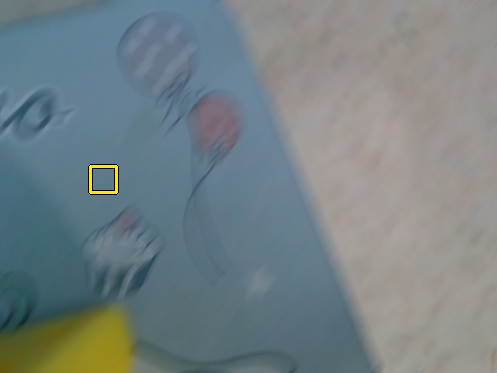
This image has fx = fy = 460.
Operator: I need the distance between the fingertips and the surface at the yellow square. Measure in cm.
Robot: Around 5.3 centimetres to the surface at the yellow square.
